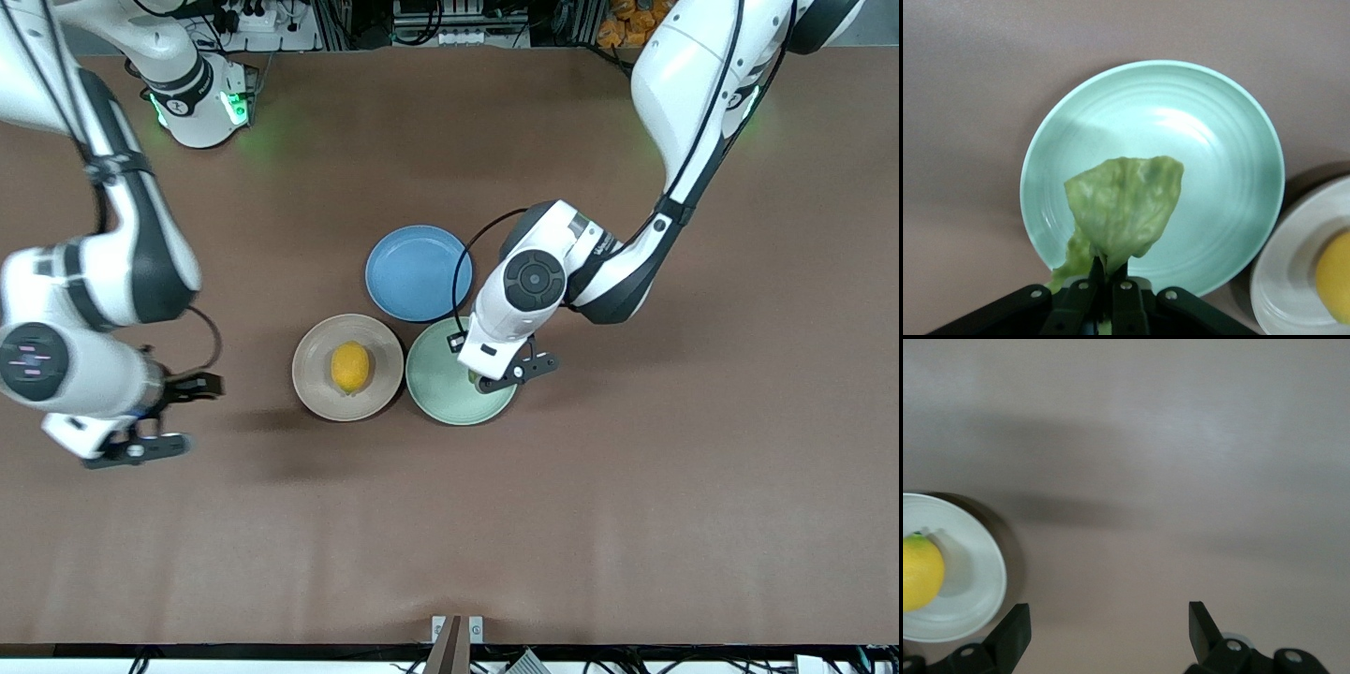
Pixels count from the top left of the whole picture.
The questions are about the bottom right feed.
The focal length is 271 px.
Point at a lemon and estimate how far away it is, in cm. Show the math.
Position in the image: (918, 572)
Opposite edges: (924, 536), (924, 606)
Span in the image = 606 - 536 = 70 px
True span: about 7.9 cm
Distance from the camera = focal length * true span / span in the image = 271 * 7.9 / 70 = 30.6 cm
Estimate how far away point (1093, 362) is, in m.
0.29
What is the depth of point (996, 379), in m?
0.29
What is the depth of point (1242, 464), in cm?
32.7
